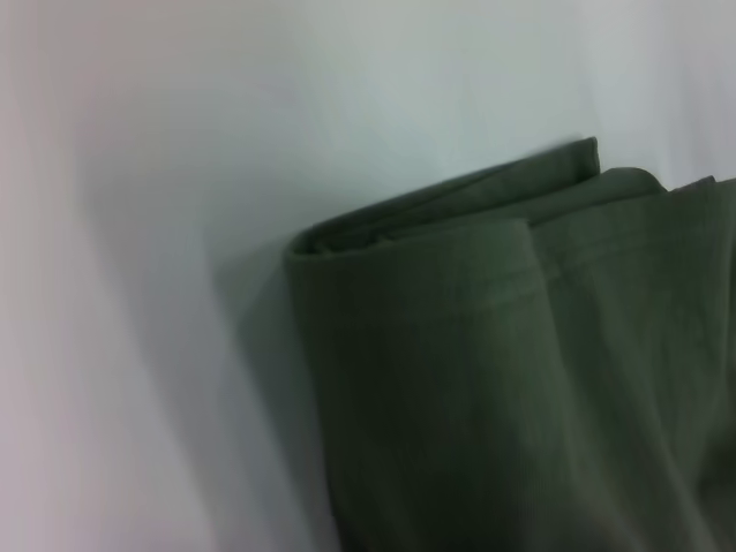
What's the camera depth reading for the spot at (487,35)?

Estimated at 0.283 m.

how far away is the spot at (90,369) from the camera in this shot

That's 0.145 m.

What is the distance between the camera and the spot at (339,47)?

The spot at (339,47) sits about 0.219 m away.

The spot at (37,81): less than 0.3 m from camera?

yes

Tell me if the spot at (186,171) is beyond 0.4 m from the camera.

no

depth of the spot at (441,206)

The spot at (441,206) sits about 0.239 m away.

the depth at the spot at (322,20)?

Around 0.215 m.

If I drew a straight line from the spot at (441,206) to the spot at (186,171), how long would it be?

Estimated: 0.097 m.

